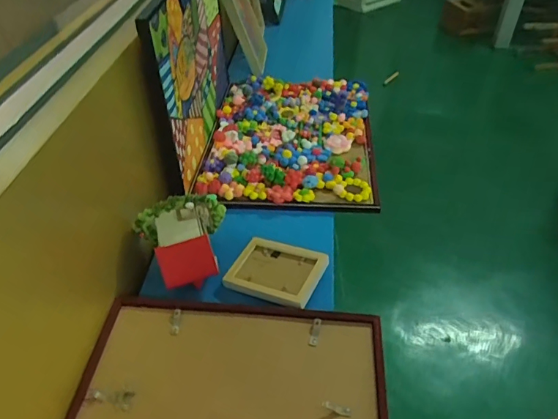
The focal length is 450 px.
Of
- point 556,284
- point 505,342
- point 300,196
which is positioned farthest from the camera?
point 556,284

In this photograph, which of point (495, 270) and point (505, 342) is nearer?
point (505, 342)

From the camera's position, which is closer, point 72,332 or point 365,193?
point 72,332

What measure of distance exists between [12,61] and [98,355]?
1342mm

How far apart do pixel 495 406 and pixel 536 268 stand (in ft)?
2.126

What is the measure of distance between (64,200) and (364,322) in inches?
19.42

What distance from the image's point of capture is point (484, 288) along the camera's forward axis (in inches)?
65.64

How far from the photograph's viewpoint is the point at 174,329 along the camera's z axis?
2.253 feet

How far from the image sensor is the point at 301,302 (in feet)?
2.327

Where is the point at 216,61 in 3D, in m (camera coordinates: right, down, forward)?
(-0.161, -0.380, 1.153)

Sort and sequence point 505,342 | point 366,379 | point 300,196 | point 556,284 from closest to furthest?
point 366,379 → point 300,196 → point 505,342 → point 556,284

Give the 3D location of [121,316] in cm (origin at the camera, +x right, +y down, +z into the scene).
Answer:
(-24.7, 16.7, 70.7)

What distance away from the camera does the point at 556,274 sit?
1750mm

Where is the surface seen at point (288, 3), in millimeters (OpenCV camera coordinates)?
(37, -776, 1692)

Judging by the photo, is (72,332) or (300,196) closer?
(72,332)

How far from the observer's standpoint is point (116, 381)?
631mm

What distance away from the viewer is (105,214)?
2.435 feet

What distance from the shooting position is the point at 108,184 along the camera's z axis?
0.751 metres

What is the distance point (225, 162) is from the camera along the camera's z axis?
1.003m

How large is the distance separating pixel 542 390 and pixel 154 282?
123.5cm

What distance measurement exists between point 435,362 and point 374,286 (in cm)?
37.5

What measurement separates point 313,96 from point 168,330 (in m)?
0.739

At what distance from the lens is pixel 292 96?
1.189 m
